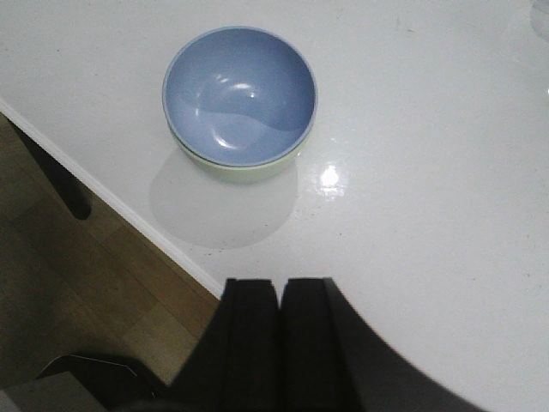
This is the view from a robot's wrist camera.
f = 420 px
How far away from the viewer does the green bowl sit, in centimeters?
Answer:
~34.5 centimeters
Which has the larger distance to the camera, the point at (352,69) or the point at (272,252)?
Answer:
the point at (352,69)
Say the depth of the point at (351,38). I need it in centimeters.
Answer:
~52.2 centimeters
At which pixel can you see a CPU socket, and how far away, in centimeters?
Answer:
not visible
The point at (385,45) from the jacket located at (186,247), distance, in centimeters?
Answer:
not visible
Locate the blue bowl with one point.
Answer:
(240,93)
